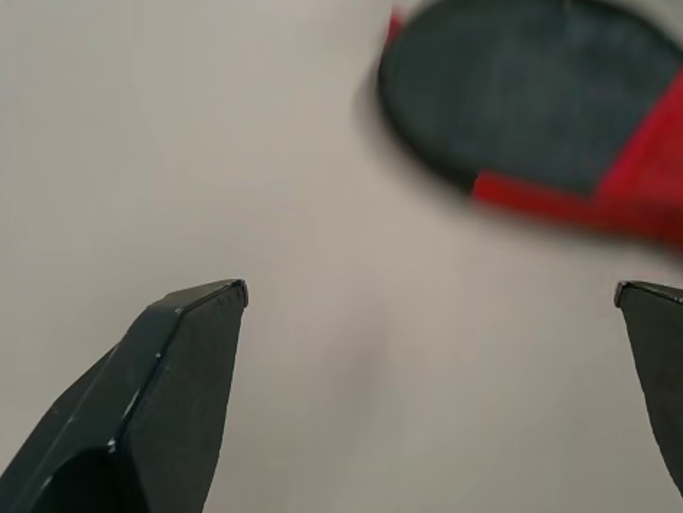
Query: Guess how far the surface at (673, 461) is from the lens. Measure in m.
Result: 0.080 meters.
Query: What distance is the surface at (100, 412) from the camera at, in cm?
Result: The surface at (100, 412) sits about 6.4 centimeters away.
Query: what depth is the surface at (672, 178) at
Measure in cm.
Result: Roughly 21.6 centimeters from the viewpoint.
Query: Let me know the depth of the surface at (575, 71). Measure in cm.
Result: The depth is 26.0 centimeters.
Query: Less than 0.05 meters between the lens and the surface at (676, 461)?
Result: No.
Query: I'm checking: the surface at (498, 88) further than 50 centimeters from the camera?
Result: No.
